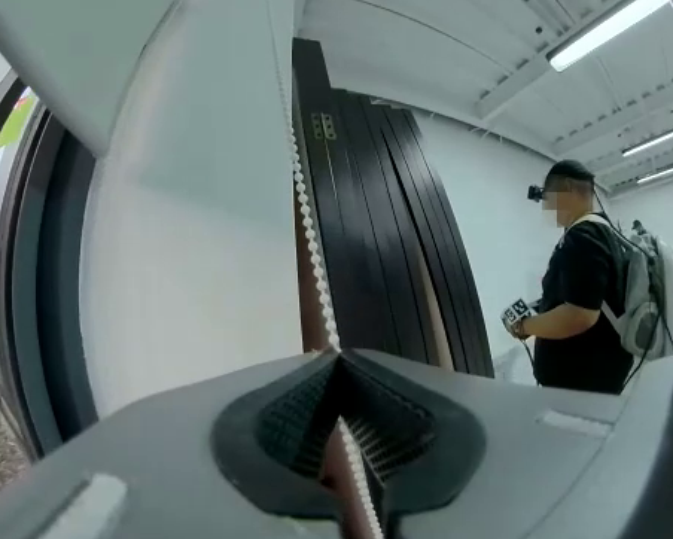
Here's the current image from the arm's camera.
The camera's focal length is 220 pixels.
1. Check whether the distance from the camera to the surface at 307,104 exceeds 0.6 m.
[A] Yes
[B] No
[B] No
